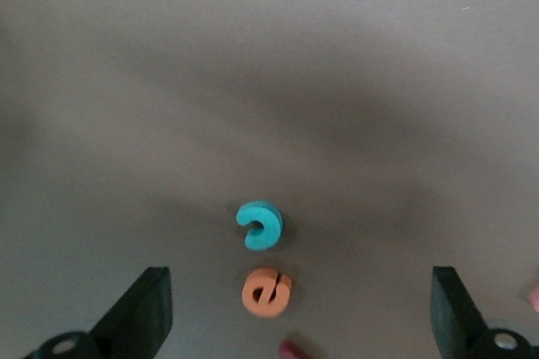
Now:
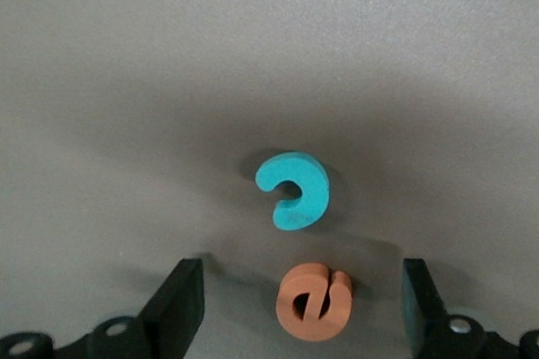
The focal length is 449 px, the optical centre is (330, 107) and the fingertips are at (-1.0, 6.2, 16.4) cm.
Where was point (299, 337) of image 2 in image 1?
[255, 314]
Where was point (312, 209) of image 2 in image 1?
[269, 239]
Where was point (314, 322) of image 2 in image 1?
[265, 305]
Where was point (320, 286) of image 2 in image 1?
[270, 284]
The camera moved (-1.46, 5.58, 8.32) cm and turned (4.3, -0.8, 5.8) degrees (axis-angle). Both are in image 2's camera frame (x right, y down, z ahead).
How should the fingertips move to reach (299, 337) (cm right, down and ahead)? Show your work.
Same point in image 1: (255, 314)
Lens distortion: small, but there's too little parallax to triangulate reliably
Depth by eye ≈ 15.3 cm
Right of the camera = (x - centre x) × depth / focal length = (299 - 330) × 15.3 / 449 = -1.1 cm
Down from the camera = (y - centre y) × depth / focal length = (337 - 107) × 15.3 / 449 = 7.8 cm
Offset = (right, down, depth) - fingertips = (-1.1, 7.8, 15.3) - (-1.0, 6.2, 16.4) = (-0.1, 1.6, -1.1) cm
Between the fingers? maybe
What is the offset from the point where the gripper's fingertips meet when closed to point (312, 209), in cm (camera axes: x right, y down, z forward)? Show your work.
Same point in image 1: (269, 239)
Lens distortion: small
With the camera's turn undone = (269, 239) rotated by (-4.3, 0.8, -5.8) degrees = (290, 282)
Shift in y = 282 - 209 = 73 px
Pixels from centre = 282 - 107 = 175 px
Depth = (focal length × move down - pixels from centre × move ahead) / shift = (449 × 5.58 - 175 × 8.32) / 73 = (2505.42 - 1456) / 73 = 1049.42 / 73 = 14.4 cm
Right of the camera = (x - centre x) × depth / focal length = (312 - 330) × 14.4 / 449 = -0.6 cm
Down from the camera = (y - centre y) × depth / focal length = (209 - 107) × 14.4 / 449 = 3.3 cm
Offset = (right, down, depth) - fingertips = (-0.6, 3.3, 14.4) - (-1.0, 6.2, 16.4) = (0.4, -2.9, -2.0) cm
Between the fingers? no
